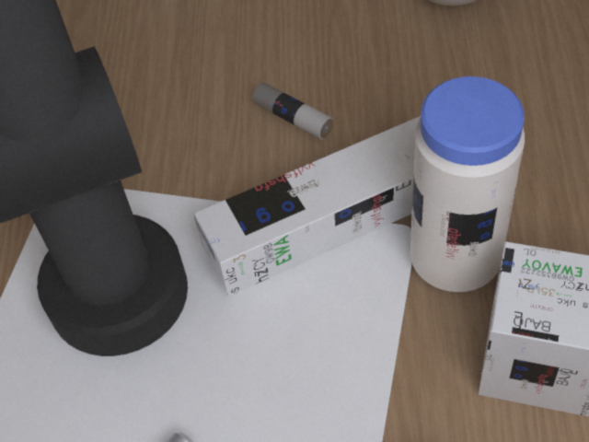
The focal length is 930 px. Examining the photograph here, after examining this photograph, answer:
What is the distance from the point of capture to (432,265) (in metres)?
0.60

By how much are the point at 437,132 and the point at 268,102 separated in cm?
23.1

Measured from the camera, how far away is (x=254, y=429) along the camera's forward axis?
1.873 feet

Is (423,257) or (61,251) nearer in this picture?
(61,251)

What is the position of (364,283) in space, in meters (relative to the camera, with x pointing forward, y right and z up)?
(0.626, 0.047, -0.042)

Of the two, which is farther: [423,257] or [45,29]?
[423,257]

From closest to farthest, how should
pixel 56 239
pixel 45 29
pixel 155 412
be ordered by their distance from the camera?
pixel 45 29 < pixel 56 239 < pixel 155 412

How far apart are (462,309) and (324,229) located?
4.11 inches

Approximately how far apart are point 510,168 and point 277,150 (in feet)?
0.75

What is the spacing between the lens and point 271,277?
24.96 inches

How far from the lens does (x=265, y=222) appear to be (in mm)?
610

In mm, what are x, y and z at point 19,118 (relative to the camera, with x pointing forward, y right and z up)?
(447, -131, 49)

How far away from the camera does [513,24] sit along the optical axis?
76.1 cm

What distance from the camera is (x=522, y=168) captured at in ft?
2.21

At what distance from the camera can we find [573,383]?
20.99 inches

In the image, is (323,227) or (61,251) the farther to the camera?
(323,227)

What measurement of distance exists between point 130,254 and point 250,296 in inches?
3.78

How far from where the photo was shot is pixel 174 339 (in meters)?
0.61

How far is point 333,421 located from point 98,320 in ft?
0.52

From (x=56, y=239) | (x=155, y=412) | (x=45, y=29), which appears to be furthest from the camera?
(x=155, y=412)

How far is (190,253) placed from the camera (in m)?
0.65

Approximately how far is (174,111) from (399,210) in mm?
204

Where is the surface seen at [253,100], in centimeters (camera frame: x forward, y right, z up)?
(72.1, -3.2, 9.3)
